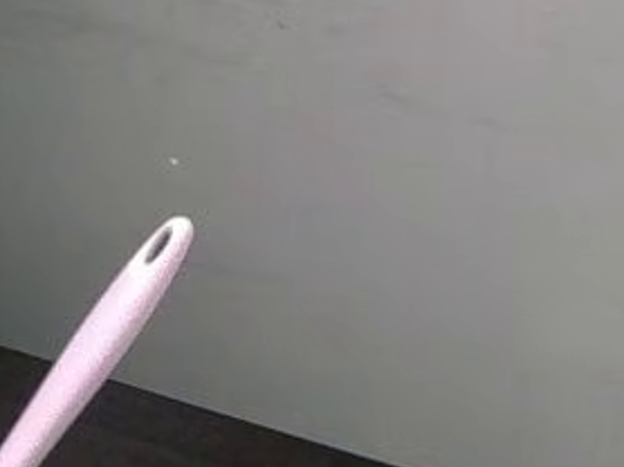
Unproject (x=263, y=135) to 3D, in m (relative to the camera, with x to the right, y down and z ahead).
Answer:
(-0.041, -0.085, 0.765)

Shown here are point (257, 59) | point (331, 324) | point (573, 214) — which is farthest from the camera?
point (331, 324)

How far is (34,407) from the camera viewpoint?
22.8 cm

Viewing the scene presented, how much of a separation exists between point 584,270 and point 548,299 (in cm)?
3.9

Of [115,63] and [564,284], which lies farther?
[115,63]

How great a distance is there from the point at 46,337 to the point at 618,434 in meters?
0.55

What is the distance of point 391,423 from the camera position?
80.4 centimetres

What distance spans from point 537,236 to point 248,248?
25.7 cm

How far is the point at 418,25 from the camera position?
69.2cm

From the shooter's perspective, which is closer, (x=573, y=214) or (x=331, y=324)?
(x=573, y=214)

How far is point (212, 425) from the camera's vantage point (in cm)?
46.4

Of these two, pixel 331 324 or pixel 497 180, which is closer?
pixel 497 180

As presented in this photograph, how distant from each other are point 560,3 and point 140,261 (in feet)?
1.68

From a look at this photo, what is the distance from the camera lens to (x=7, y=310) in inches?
35.91

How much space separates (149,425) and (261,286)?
0.35 meters

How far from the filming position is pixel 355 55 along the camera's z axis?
2.354ft

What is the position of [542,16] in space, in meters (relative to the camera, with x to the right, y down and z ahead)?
(0.176, -0.166, 0.659)

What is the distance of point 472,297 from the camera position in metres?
0.74

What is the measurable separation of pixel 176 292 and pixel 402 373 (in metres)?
0.22

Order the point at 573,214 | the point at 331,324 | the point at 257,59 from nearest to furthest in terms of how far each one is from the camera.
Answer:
the point at 573,214 → the point at 257,59 → the point at 331,324

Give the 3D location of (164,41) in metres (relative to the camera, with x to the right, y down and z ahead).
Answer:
(-0.127, -0.167, 0.771)

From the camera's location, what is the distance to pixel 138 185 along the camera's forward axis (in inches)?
32.29

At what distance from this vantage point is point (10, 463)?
0.744ft
